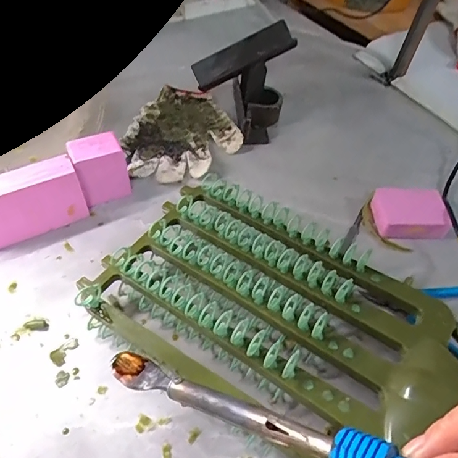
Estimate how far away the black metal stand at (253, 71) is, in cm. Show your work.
Edges: (198, 88), (296, 39)
Physical span ~ 14.4 cm
Apparent span = sqrt((296 - 198)**2 + (88 - 39)**2) = 110 px
Focal length ~ 420 px
Depth = focal length * physical span / apparent span = 420 * 14.4 / 110 = 55.0 cm
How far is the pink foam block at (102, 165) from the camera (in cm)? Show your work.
Edges: (90, 135), (111, 199)
Physical span ~ 7.6 cm
Apparent span = sqrt((111 - 90)**2 + (199 - 135)**2) = 67 px
Depth = focal length * physical span / apparent span = 420 * 7.6 / 67 = 47.6 cm
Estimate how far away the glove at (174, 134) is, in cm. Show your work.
Edges: (120, 139), (243, 138)
Physical span ~ 16.6 cm
Apparent span = sqrt((243 - 120)**2 + (139 - 138)**2) = 123 px
Depth = focal length * physical span / apparent span = 420 * 16.6 / 123 = 56.7 cm
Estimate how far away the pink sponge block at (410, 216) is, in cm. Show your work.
Edges: (371, 212), (448, 214)
Physical span ~ 8.7 cm
Apparent span = sqrt((448 - 371)**2 + (214 - 212)**2) = 77 px
Depth = focal length * physical span / apparent span = 420 * 8.7 / 77 = 47.5 cm
